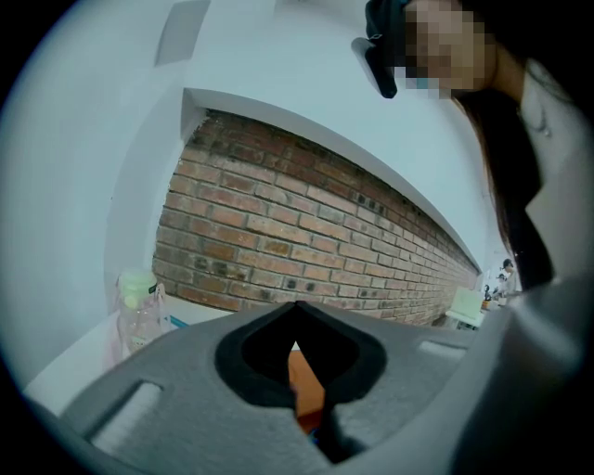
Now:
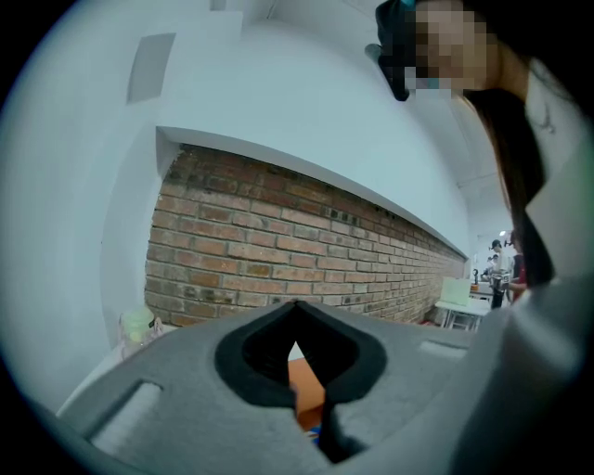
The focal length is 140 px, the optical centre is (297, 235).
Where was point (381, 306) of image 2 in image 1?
[395, 305]
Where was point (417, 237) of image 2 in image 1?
[438, 238]
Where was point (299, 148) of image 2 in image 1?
[334, 123]
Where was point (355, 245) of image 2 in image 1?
[378, 236]
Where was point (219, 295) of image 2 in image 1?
[232, 270]
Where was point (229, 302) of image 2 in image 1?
[242, 279]
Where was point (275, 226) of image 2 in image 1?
[299, 204]
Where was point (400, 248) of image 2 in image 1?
[422, 247]
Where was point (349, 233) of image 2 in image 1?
[374, 222]
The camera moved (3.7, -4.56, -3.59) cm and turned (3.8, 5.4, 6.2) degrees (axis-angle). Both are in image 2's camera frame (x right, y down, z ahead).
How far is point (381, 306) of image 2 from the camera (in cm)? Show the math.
Match in image 1: (395, 305)
Lens distortion: too large to triangulate
Depth by eye: about 78.0 cm
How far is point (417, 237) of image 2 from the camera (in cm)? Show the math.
Match in image 1: (438, 238)
Lens distortion: too large to triangulate
Depth by eye: about 101.3 cm
